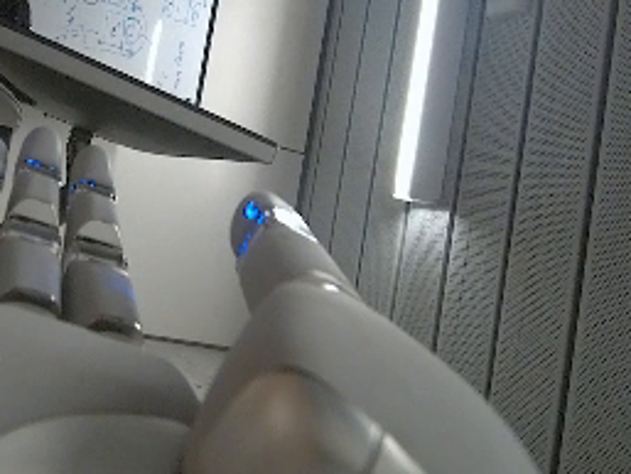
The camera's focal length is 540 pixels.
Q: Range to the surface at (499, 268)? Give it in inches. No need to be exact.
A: 71 inches.
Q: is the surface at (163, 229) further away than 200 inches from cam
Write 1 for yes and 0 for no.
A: 0
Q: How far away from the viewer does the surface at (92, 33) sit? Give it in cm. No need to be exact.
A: 182 centimeters.
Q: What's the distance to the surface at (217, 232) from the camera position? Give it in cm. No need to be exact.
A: 245 centimeters.
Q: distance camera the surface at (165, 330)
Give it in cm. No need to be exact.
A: 236 centimeters.
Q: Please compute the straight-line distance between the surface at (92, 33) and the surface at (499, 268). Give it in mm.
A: 1490 millimeters.
